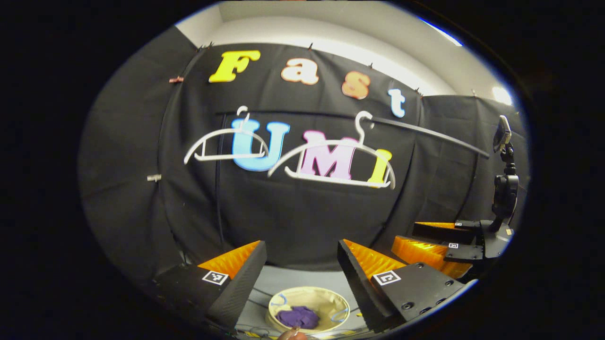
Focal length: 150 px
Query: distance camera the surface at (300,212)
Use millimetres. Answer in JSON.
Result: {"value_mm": 781}
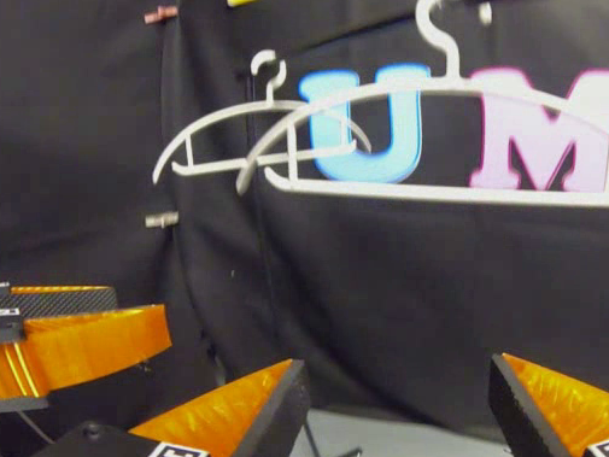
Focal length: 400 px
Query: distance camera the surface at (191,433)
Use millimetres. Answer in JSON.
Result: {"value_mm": 97}
